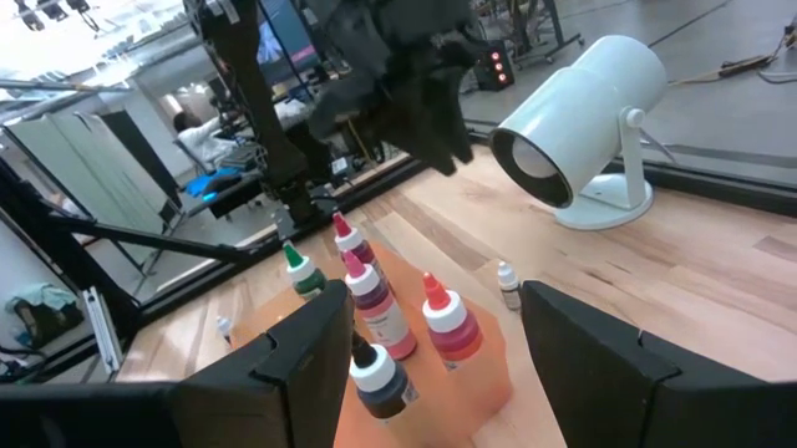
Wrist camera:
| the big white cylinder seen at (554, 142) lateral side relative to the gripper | right |
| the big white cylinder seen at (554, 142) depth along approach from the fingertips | 266 mm |
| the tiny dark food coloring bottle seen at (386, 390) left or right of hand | left |
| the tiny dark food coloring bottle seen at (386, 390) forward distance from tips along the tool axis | 102 mm |
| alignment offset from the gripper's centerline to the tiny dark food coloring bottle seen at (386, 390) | left: 19 mm and down: 126 mm |
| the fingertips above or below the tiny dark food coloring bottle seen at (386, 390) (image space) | above |
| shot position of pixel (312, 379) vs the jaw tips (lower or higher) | lower |
